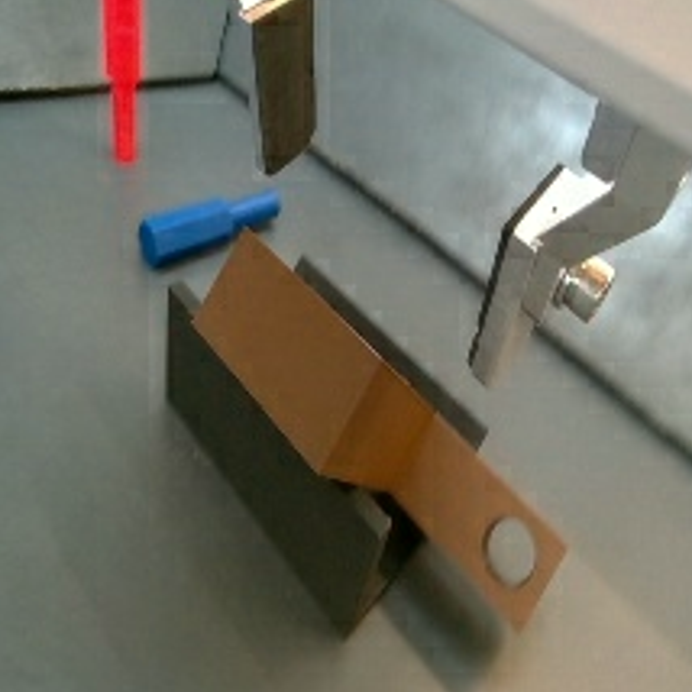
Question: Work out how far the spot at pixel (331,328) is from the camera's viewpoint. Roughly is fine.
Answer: roughly 6 inches

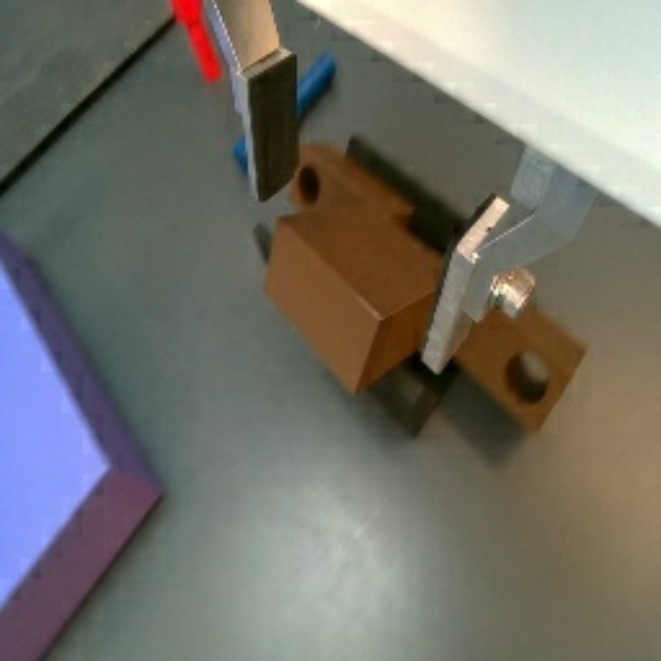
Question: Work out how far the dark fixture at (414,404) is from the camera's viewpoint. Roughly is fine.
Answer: roughly 7 inches

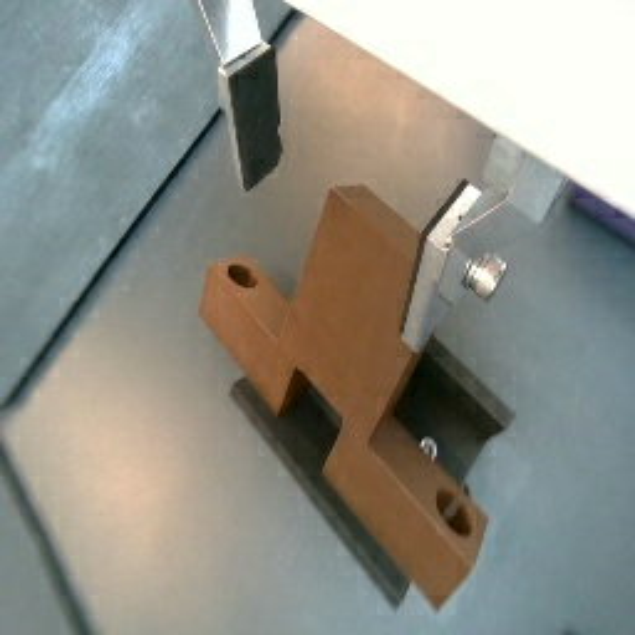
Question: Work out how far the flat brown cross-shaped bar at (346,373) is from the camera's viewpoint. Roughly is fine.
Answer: roughly 7 inches

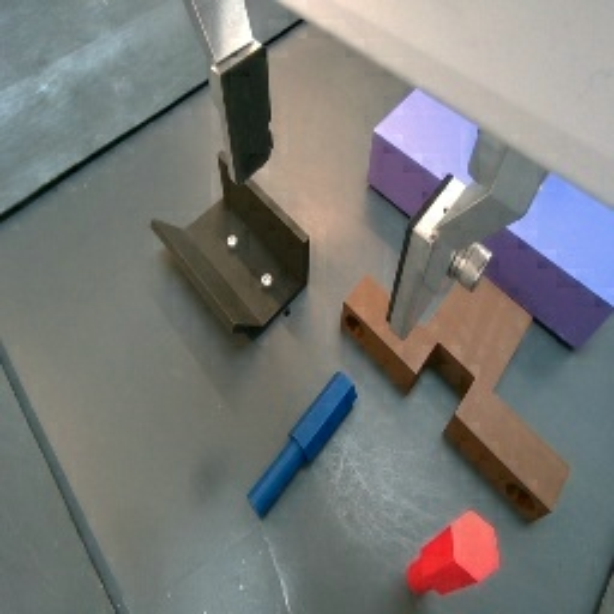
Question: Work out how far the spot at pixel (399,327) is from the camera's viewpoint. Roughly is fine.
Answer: roughly 5 inches

